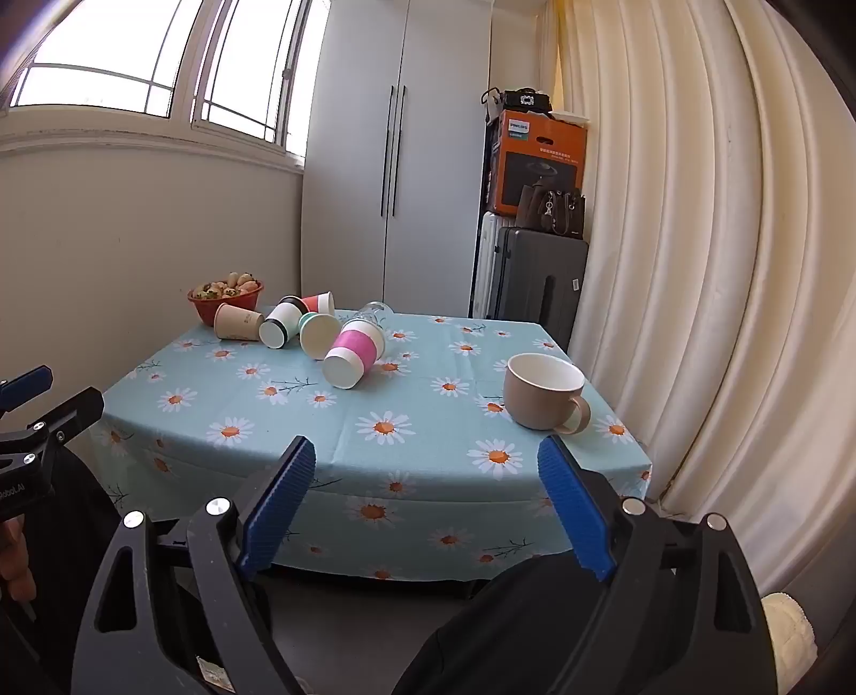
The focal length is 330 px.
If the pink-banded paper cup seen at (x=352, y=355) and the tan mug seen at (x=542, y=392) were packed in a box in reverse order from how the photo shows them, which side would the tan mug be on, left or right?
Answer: left
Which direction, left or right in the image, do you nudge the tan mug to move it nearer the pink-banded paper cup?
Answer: left
